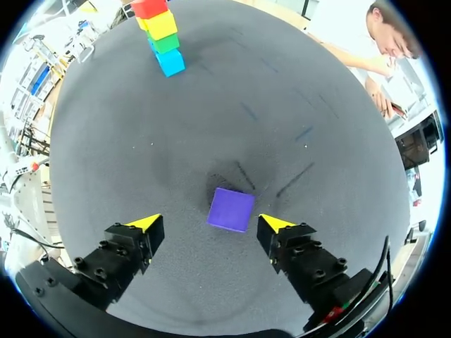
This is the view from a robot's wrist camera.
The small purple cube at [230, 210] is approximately 3 cm in width.
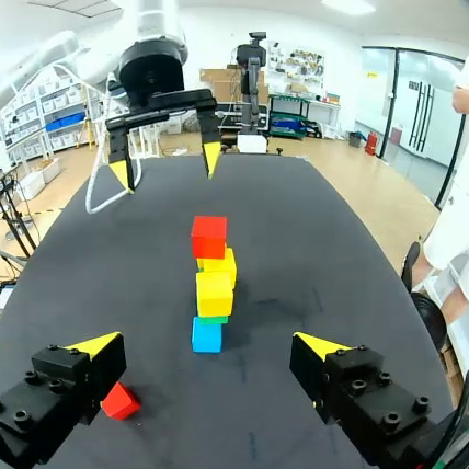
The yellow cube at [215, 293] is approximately 3 cm in width.
